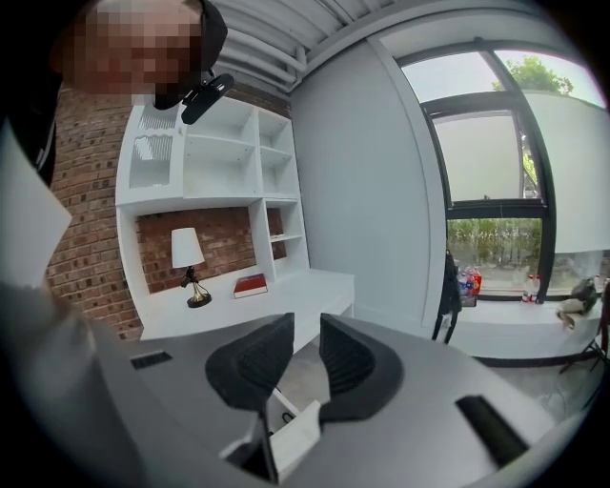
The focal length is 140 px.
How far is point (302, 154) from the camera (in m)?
1.268
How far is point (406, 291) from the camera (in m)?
0.847
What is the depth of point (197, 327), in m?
0.423
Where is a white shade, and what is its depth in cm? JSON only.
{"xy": [188, 253], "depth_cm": 54.2}
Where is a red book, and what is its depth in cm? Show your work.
Pixel: (251, 283)
Endpoints: (234, 289), (265, 282)
Size in pixels = sqrt((265 - 234)^2 + (289 - 282)^2) = 32 px
Real size ≈ 17.1 cm
Depth = focal length * real size / size in pixels = 140 * 17.1 / 32 = 74.8 cm
